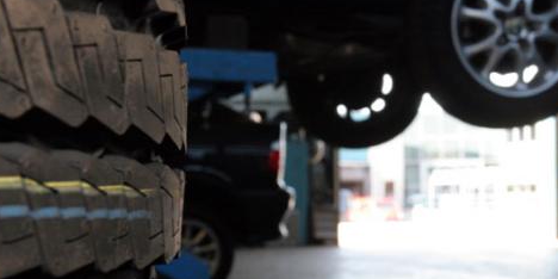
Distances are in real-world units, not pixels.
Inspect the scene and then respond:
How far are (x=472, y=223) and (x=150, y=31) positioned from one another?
72.3 ft

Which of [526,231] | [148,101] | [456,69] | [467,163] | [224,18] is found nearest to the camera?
[148,101]

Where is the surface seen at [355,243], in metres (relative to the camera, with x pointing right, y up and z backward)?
(1.06, -1.44, -12.78)

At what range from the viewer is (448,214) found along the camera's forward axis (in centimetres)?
2735

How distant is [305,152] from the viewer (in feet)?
41.4

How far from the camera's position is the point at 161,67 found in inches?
43.6

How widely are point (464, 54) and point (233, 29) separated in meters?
1.33

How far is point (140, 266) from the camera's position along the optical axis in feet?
3.44

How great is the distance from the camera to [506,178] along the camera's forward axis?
82.8 feet

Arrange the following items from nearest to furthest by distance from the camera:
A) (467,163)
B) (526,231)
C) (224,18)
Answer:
(224,18), (526,231), (467,163)

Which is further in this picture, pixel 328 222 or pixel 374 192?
pixel 374 192

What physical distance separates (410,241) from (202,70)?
904 cm

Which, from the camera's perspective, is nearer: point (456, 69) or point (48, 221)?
point (48, 221)

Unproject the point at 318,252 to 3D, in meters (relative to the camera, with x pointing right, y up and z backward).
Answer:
(0.47, -1.32, -10.88)

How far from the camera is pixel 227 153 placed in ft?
18.1

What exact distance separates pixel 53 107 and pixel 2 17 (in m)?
0.10

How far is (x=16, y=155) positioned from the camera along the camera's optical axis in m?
0.84

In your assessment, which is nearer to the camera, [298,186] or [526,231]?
[298,186]

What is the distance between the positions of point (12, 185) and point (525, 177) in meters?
23.7

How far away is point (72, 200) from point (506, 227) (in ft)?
61.6

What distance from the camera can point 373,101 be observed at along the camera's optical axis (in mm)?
4555

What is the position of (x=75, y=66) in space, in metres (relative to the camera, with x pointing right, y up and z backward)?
(-0.19, 0.07, -0.90)

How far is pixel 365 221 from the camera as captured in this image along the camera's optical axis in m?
27.1
